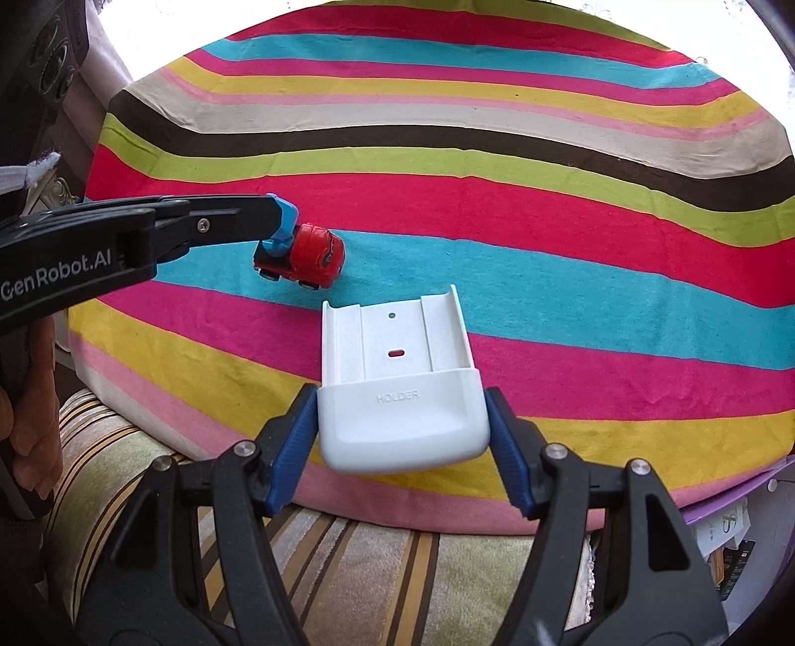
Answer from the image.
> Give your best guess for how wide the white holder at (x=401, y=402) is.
60 millimeters
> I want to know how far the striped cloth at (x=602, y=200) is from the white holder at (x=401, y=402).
235 millimeters
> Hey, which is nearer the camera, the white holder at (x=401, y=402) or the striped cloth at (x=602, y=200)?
the white holder
